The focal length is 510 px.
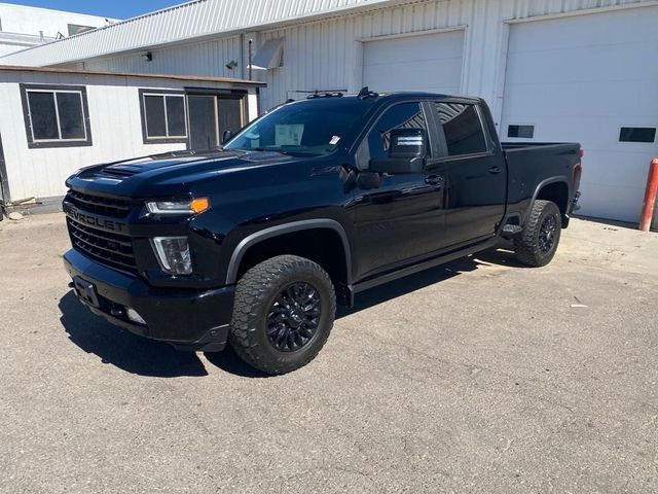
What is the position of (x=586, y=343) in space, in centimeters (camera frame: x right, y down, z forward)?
(211, 79, 421)

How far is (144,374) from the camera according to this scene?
362 centimetres

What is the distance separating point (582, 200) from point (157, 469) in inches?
364

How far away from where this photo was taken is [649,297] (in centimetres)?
537

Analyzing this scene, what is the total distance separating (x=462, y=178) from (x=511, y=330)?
1448mm

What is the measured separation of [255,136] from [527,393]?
10.1ft

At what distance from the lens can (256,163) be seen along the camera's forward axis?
3.58 m

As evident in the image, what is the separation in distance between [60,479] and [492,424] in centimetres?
236

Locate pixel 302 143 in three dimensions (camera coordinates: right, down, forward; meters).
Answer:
(-0.21, -0.85, 4.20)

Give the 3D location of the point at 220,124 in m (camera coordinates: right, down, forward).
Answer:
(-2.60, -2.95, 12.32)

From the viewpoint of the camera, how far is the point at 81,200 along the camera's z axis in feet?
12.0

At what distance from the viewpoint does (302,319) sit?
361 centimetres

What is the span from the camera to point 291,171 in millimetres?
3477

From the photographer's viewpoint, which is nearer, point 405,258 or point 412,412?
point 412,412

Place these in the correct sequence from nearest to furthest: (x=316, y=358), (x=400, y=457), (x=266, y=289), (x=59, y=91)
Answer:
1. (x=400, y=457)
2. (x=266, y=289)
3. (x=316, y=358)
4. (x=59, y=91)

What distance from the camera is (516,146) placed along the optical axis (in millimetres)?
6762

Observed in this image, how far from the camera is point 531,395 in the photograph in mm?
3375

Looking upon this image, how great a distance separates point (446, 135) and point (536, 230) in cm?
207

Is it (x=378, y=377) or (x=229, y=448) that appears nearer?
(x=229, y=448)

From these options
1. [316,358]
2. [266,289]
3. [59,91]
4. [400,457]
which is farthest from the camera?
[59,91]

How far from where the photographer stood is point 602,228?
8.73m

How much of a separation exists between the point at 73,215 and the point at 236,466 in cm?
231

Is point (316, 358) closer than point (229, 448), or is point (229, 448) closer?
point (229, 448)
